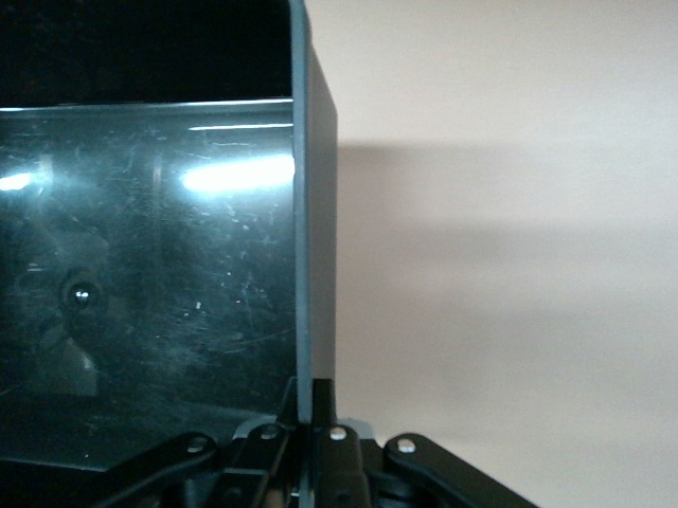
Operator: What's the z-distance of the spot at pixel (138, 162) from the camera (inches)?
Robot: It's roughly 8.7 in from the lens.
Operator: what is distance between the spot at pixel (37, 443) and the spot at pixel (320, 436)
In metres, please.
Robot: ~0.229 m
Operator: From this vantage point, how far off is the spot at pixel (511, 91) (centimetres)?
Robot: Somewhere near 29.8 cm.
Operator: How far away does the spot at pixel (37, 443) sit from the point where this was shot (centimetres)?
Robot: That's 24.7 cm.
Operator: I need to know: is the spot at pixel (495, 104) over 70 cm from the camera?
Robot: no
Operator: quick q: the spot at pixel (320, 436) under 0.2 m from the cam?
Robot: yes
